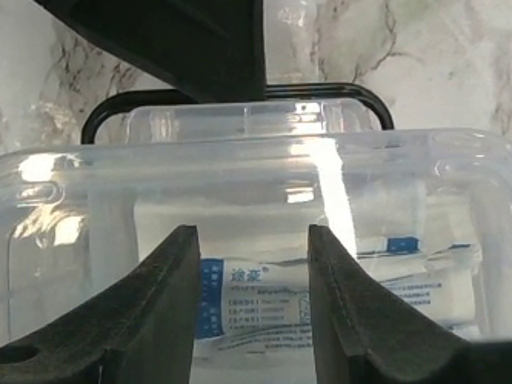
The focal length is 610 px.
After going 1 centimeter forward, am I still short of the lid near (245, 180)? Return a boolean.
True
